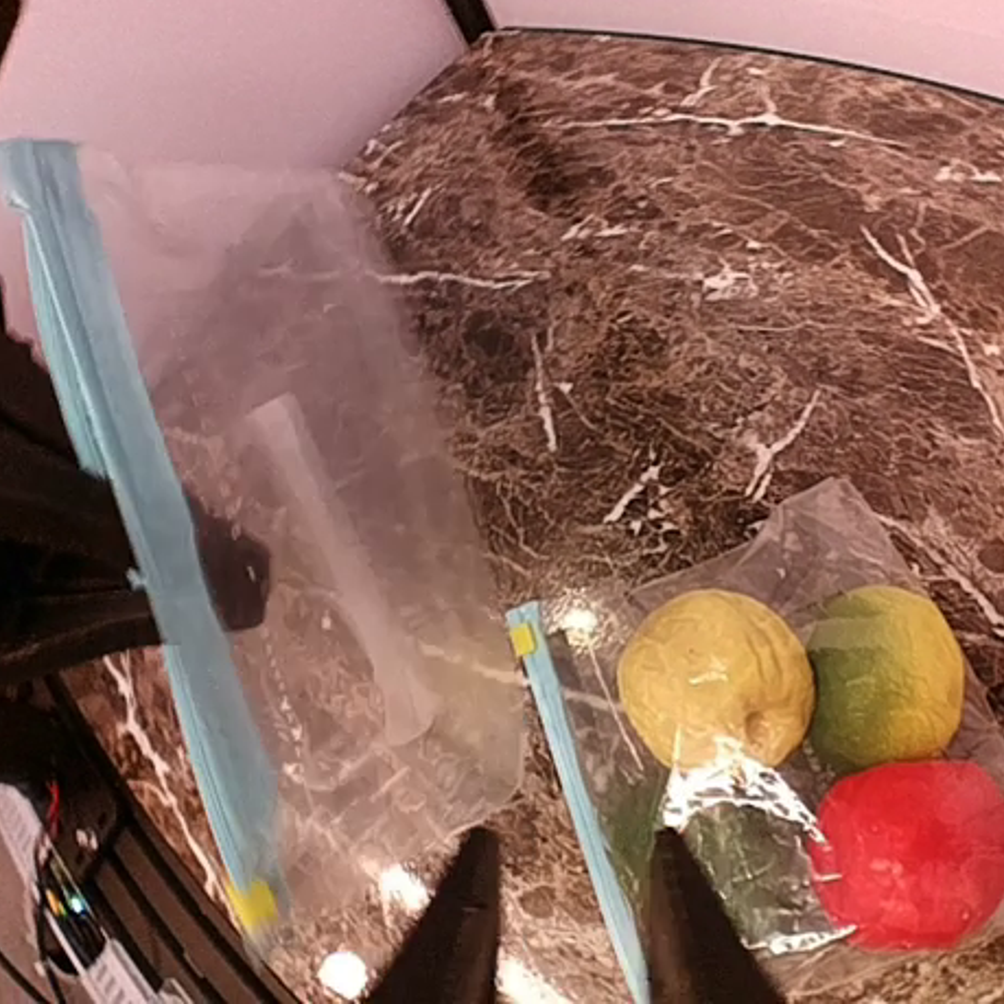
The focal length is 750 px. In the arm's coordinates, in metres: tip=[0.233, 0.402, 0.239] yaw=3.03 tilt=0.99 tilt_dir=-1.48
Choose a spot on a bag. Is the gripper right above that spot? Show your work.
Bag: pixel (751, 812)
Where the gripper would land: (735, 861)
Offset right in the picture ~ 0.012 m
Offset up in the picture ~ 0.017 m
Picture right, in the arm's axes = (cos(yaw), sin(yaw)) = (cos(3.03), sin(3.03)) = (-0.994, 0.111)
Picture up, in the arm's axes = (-sin(yaw), cos(yaw)) = (-0.111, -0.994)
Move = offset right * picture right + offset up * picture up = 0.012 * (-0.994, 0.111) + 0.017 * (-0.111, -0.994) = (-0.014, -0.016) m
Goal = tip + move = (0.233, 0.402) + (-0.014, -0.016) = (0.219, 0.386) m
Distance to move = sqrt((-0.014)**2 + (-0.016)**2) = 0.021 m
Lined up (within 0.02 m)? 0.021 >= 0.02, so no
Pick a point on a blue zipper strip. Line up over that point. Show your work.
Blue zipper strip: pixel (545, 707)
Where the gripper would land: (735, 861)
Offset right in the picture ~ -0.076 m
Offset up in the picture ~ 0.070 m
Picture right, in the arm's axes = (cos(yaw), sin(yaw)) = (cos(3.03), sin(3.03)) = (-0.994, 0.111)
Picture up, in the arm's axes = (-sin(yaw), cos(yaw)) = (-0.111, -0.994)
Move = offset right * picture right + offset up * picture up = -0.076 * (-0.994, 0.111) + 0.070 * (-0.111, -0.994) = (0.068, -0.078) m
Goal = tip + move = (0.233, 0.402) + (0.068, -0.078) = (0.301, 0.324) m
Distance to move = sqrt(0.068**2 + (-0.078)**2) = 0.103 m
Lined up before the move (within 0.02 m)? 0.103 >= 0.02, so no
